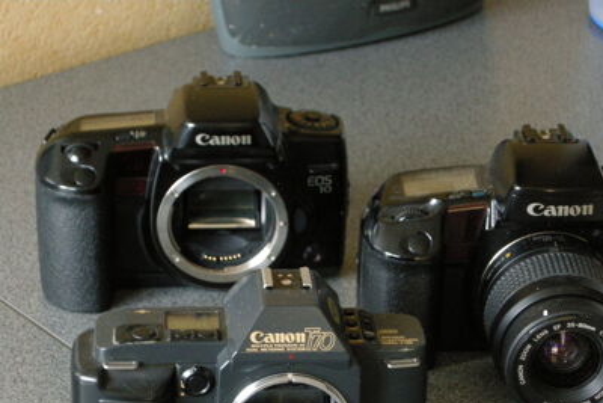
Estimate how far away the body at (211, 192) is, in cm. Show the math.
Endpoints: (35, 192), (349, 192)
Actual size: about 16.0 cm
Size in pixels = 349 - 35 = 314 px
Focal length: about 2110 px
Distance from the camera = focal length * actual size / size in pixels = 2110 * 16.0 / 314 = 107.5 cm
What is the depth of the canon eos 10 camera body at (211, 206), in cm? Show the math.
Endpoints: (36, 192), (348, 192)
Actual size: about 15.9 cm
Size in pixels = 348 - 36 = 312 px
Distance from the camera = focal length * actual size / size in pixels = 2110 * 15.9 / 312 = 107.5 cm
